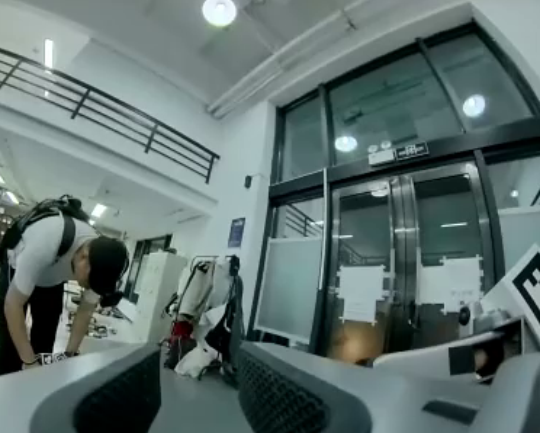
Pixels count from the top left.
The depth at the surface at (354, 132) is 3.1 meters.
From the viewpoint of this photo, the surface at (157, 150) is 3.4 meters away.
Compared with the surface at (232, 382), the surface at (113, 176) is farther from the lens by 0.6 meters.
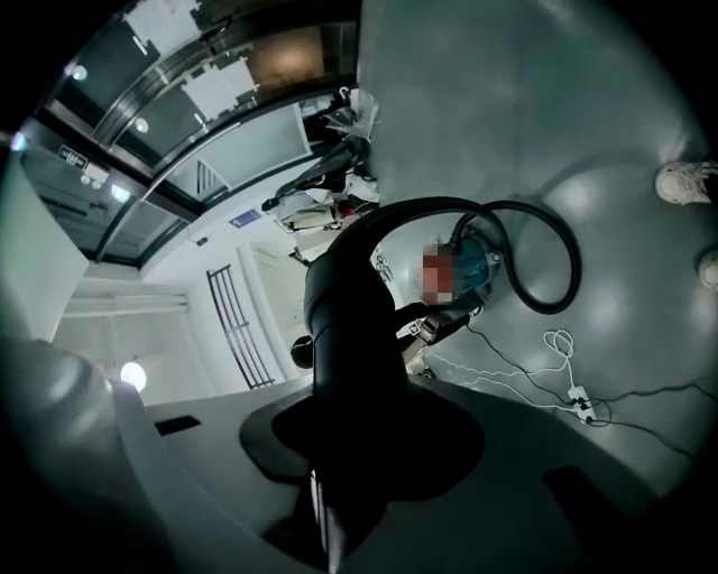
The depth at the surface at (469, 239) is 0.8 meters.
From the viewpoint of this photo, the surface at (236, 358) is 3.0 meters away.
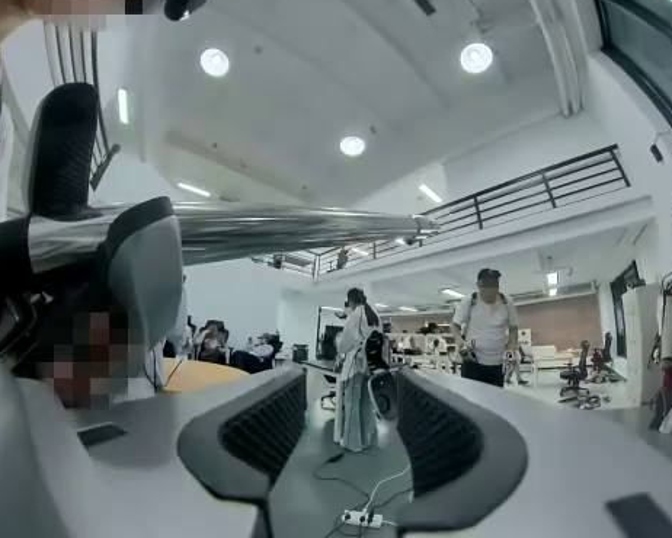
The depth at the surface at (175, 364) is 1.6 meters.
From the viewpoint of this photo, the surface at (540, 144) is 2.7 meters away.
